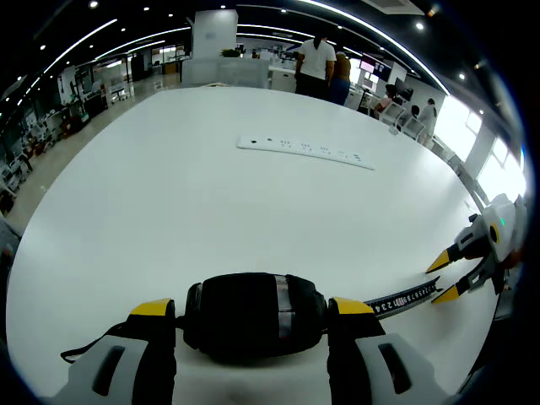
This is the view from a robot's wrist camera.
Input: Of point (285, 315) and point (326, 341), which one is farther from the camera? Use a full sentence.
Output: Comparing how far point (326, 341) and point (285, 315) are from the camera, the farther is point (326, 341).
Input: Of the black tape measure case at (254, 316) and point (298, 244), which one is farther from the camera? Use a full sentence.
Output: Comparing how far point (298, 244) and the black tape measure case at (254, 316) are from the camera, the farther is point (298, 244).
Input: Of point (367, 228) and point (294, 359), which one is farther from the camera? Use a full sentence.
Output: Comparing how far point (294, 359) and point (367, 228) are from the camera, the farther is point (367, 228).
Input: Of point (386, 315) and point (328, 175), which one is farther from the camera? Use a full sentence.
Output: Comparing how far point (328, 175) and point (386, 315) are from the camera, the farther is point (328, 175).
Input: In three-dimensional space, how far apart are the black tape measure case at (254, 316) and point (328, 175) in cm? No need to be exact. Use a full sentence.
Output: In the real scene, the black tape measure case at (254, 316) and point (328, 175) are separated by 27cm, point to point.
